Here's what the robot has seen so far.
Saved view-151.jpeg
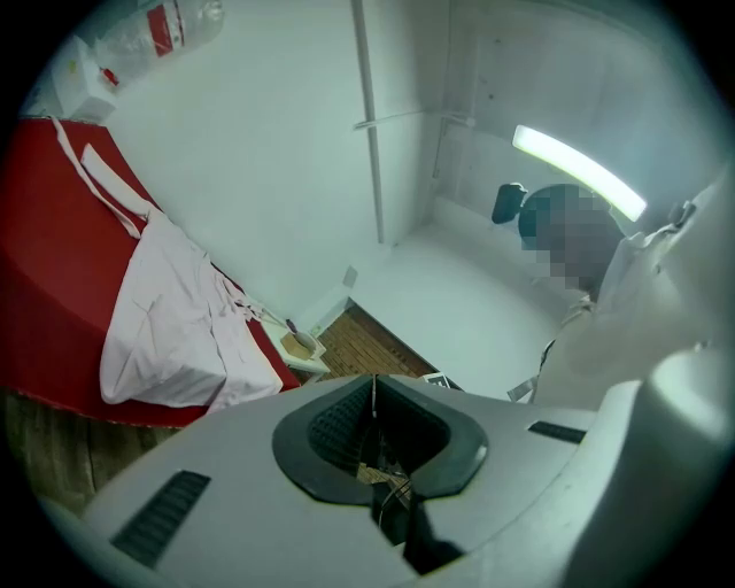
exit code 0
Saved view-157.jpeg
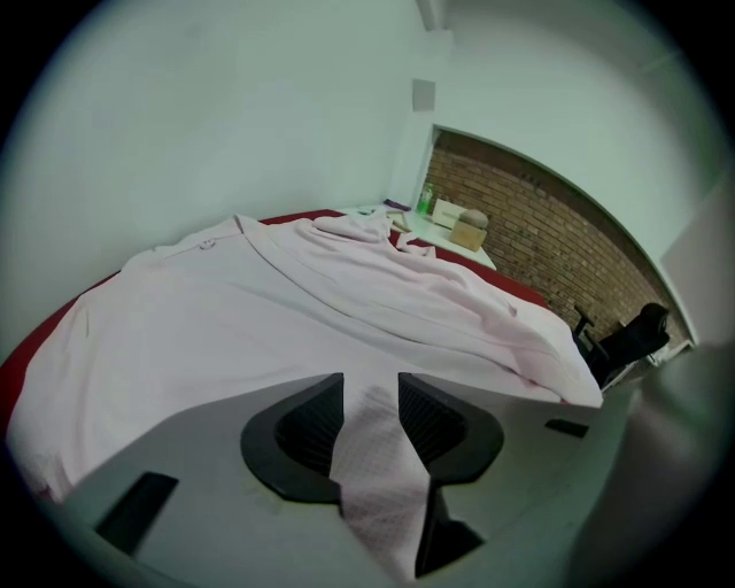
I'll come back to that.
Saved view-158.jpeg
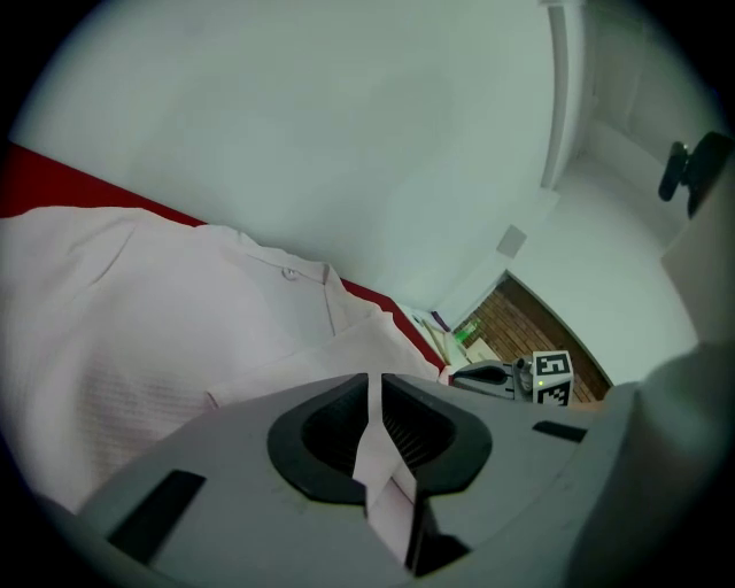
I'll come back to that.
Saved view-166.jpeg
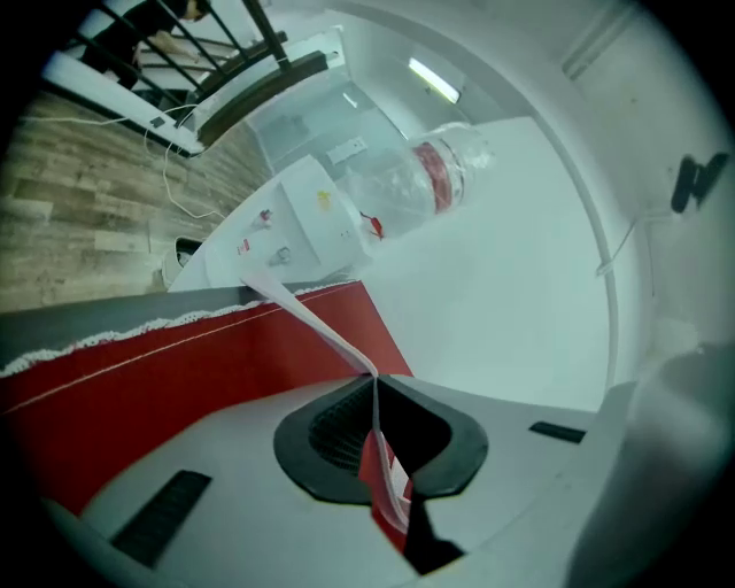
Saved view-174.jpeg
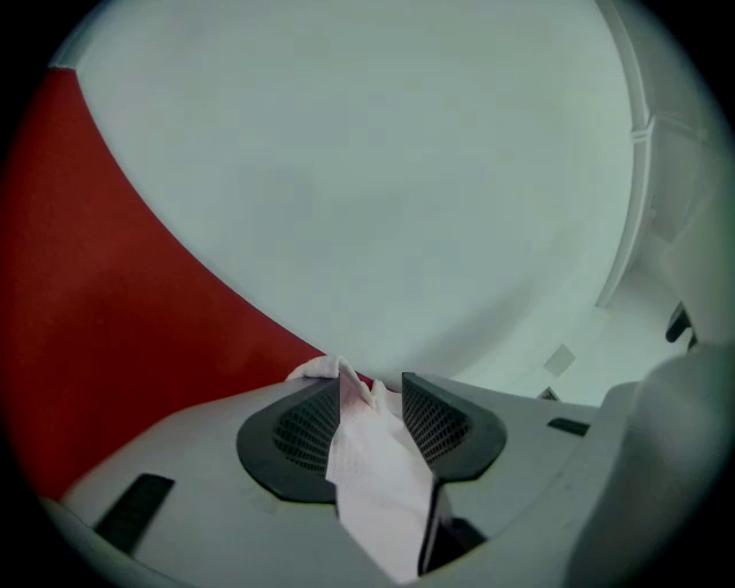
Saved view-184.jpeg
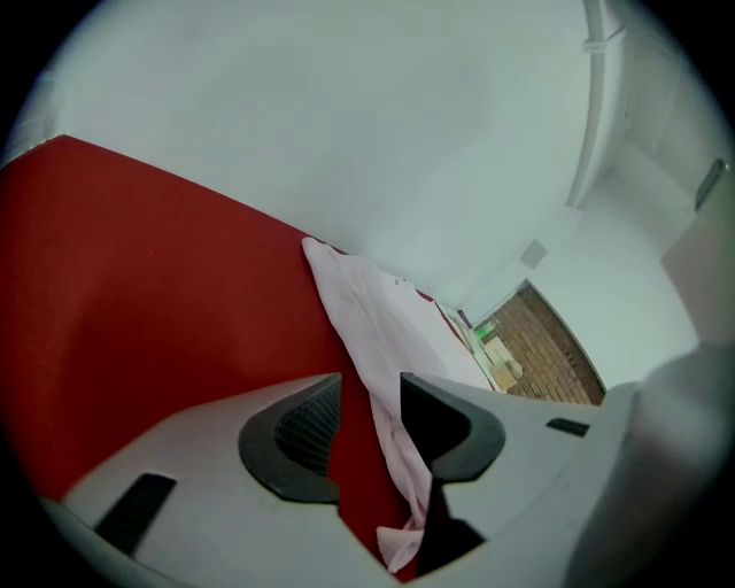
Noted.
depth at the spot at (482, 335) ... 119 centimetres.
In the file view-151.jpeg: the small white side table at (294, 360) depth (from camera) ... 91 centimetres.
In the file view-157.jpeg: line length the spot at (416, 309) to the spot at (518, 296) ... 32 centimetres.
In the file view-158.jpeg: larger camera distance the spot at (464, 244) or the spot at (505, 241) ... The spot at (505, 241).
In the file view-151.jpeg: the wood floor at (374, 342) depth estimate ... 174 centimetres.
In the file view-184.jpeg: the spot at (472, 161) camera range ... 33 centimetres.
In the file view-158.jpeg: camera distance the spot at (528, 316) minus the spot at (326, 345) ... 86 centimetres.
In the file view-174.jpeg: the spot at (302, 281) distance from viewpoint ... 16 centimetres.
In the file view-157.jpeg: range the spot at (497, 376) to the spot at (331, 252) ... 28 centimetres.
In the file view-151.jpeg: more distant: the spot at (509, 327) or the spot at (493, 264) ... The spot at (493, 264).
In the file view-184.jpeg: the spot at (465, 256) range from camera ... 69 centimetres.
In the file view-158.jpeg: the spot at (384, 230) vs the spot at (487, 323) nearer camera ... The spot at (384, 230).
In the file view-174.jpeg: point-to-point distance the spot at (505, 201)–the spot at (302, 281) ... 25 centimetres.
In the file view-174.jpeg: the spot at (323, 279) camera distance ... 17 centimetres.
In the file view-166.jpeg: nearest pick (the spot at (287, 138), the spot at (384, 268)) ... The spot at (384, 268).
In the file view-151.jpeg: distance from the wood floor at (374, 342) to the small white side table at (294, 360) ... 97 centimetres.
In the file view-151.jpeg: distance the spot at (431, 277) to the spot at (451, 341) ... 74 centimetres.
